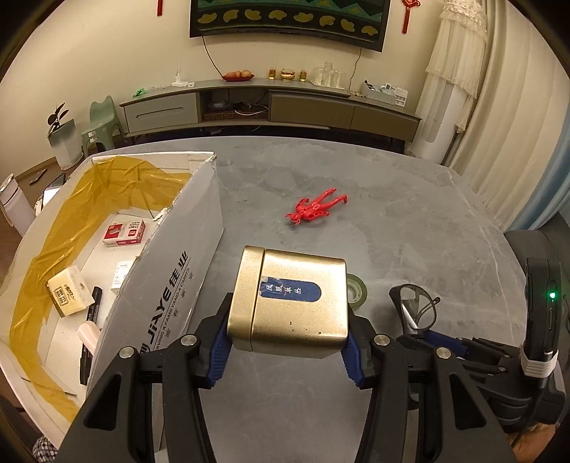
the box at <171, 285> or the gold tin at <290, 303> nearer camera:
gold tin
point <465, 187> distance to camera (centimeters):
50.7
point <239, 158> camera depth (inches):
17.2
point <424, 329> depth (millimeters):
175
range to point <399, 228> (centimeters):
33.7
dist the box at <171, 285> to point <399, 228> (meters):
0.343
